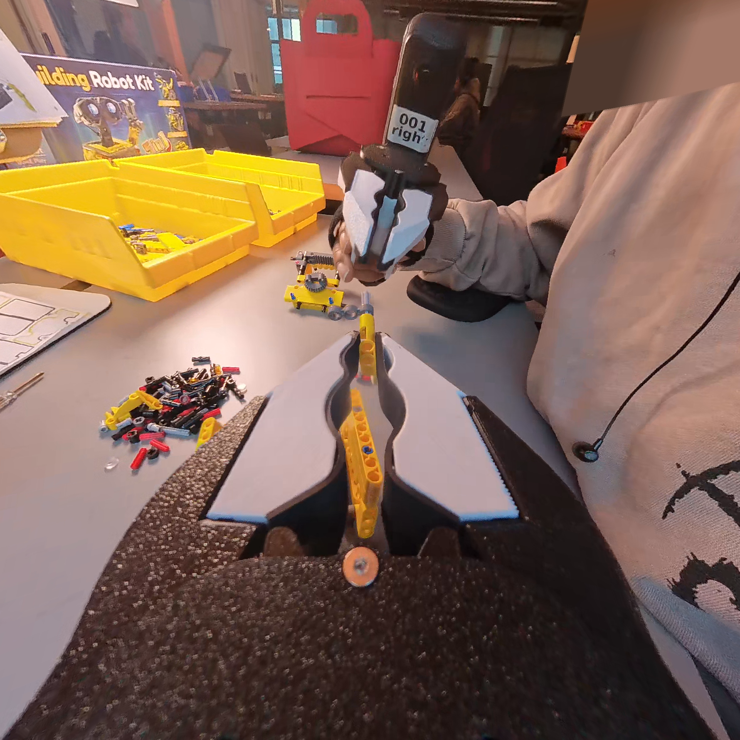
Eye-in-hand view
Q1. The yellow beam located at [367, 355] and the table located at [241, 328]: distance? Use a full sentence.
A1. Measured in 3D, the distance from the yellow beam located at [367, 355] to the table located at [241, 328] is 26.7 centimetres.

Q2. Checking: how far is the spot at [87, 515] from the spot at [498, 131]? Use a full sentence.
A2. The Euclidean distance from the spot at [87, 515] to the spot at [498, 131] measures 147.7 centimetres.

Q3. What's the distance from my viewpoint to the spot at [87, 515]? Use a full sentence.
A3. From the lens, the spot at [87, 515] is about 19.4 centimetres away.

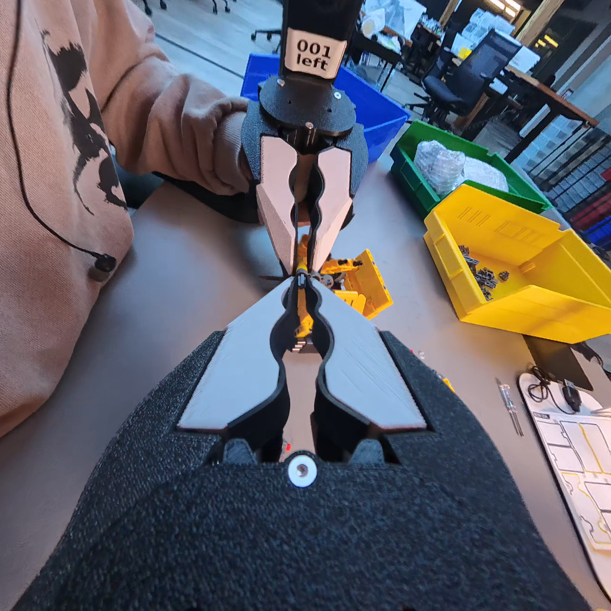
Q4. The spot at [363, 405] and the blue bin located at [373, 109]: distance? Use a full sentence.
A4. Measured in 3D, the distance from the spot at [363, 405] to the blue bin located at [373, 109] is 69.5 centimetres.

Q5. Checking: how far is the spot at [586, 561] from the spot at [4, 506]? Use a full sentence.
A5. The Euclidean distance from the spot at [586, 561] to the spot at [4, 506] measures 46.0 centimetres.

Q6. What's the distance from my viewpoint to the spot at [39, 168]? Use a full sentence.
A6. From the lens, the spot at [39, 168] is about 15.0 centimetres away.

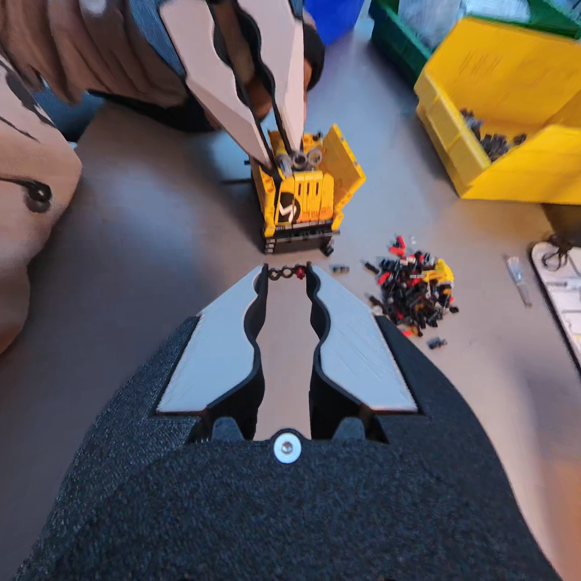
Q7. The spot at [161, 113] and the grey table located at [157, 251]: distance? Use a full sentence.
A7. Measured in 3D, the distance from the spot at [161, 113] to the grey table located at [157, 251] is 17.9 centimetres.

Q8. Checking: how far is the yellow bin located at [509, 103] from the yellow robot model located at [306, 201]? Use a full sentence.
A8. The Euclidean distance from the yellow bin located at [509, 103] to the yellow robot model located at [306, 201] measures 45.9 centimetres.

Q9. What's the distance from my viewpoint to the spot at [521, 125]? Use a full sentence.
A9. From the lens, the spot at [521, 125] is about 42.8 centimetres away.

